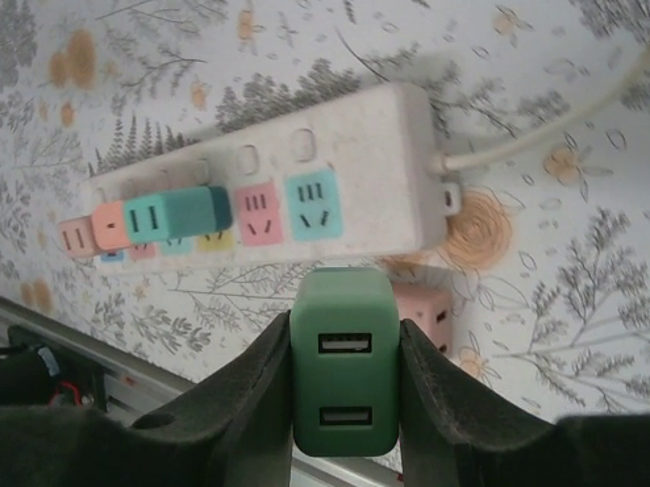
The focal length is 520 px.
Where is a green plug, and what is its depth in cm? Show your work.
Position in the image: (342, 387)
Edge pixels: (344, 267), (344, 456)
Apparent size = 456 - 267 = 189 px
Real size ~ 4.6 cm
Distance = focal length * real size / apparent size = 520 * 4.6 / 189 = 12.7 cm
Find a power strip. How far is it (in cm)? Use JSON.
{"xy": [370, 132], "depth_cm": 23.9}
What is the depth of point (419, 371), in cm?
10.0
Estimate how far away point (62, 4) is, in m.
0.429
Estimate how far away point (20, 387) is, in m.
0.512
